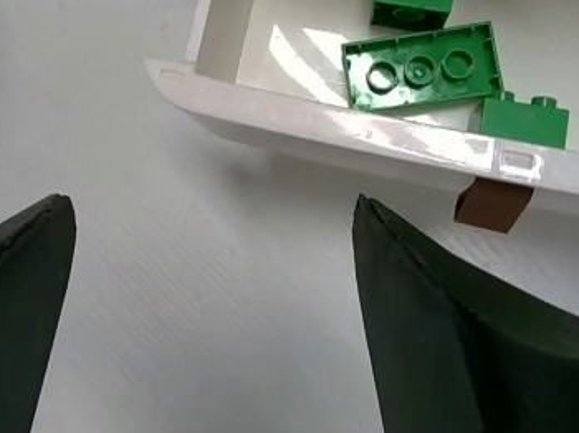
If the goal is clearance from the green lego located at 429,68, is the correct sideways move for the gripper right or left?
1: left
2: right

1

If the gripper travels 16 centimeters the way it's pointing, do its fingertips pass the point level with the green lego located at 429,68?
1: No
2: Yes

2

